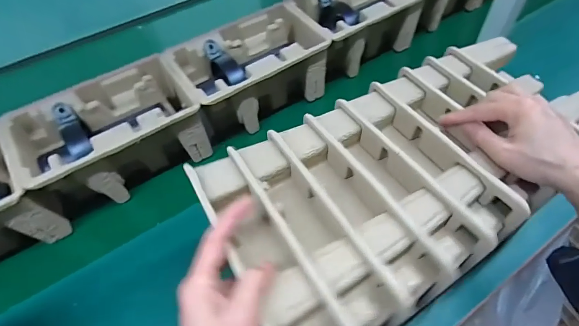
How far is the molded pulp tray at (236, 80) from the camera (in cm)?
53.8
